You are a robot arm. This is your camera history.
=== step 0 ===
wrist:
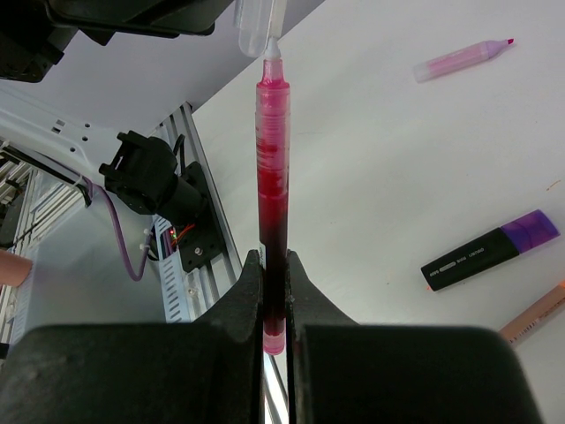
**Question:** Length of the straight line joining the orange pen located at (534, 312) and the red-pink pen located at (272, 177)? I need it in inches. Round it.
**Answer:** 10 inches

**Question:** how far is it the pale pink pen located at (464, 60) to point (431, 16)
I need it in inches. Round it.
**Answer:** 5 inches

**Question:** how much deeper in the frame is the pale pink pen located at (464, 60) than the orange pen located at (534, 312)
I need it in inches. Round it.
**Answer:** 5 inches

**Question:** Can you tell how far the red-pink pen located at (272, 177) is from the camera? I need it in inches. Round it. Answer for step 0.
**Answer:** 4 inches

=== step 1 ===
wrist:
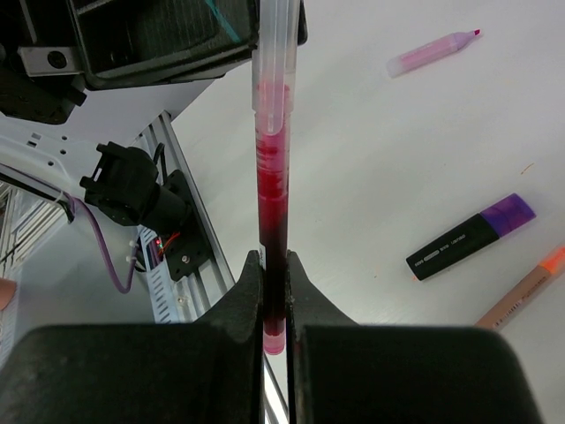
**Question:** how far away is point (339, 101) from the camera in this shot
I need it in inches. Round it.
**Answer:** 18 inches

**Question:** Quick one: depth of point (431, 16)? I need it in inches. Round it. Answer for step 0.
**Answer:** 18 inches

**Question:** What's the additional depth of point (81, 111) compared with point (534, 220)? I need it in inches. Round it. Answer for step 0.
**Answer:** 16 inches

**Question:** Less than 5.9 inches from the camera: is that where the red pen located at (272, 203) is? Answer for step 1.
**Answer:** yep

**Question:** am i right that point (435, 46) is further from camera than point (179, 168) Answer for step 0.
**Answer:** nope

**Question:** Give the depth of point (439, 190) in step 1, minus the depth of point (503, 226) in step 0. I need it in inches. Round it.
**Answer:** 2 inches

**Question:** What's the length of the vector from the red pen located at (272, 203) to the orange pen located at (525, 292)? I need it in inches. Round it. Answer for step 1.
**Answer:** 10 inches

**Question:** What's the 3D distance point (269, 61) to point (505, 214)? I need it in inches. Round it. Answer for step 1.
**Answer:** 11 inches

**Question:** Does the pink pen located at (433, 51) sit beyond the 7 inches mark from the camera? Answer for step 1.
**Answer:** yep

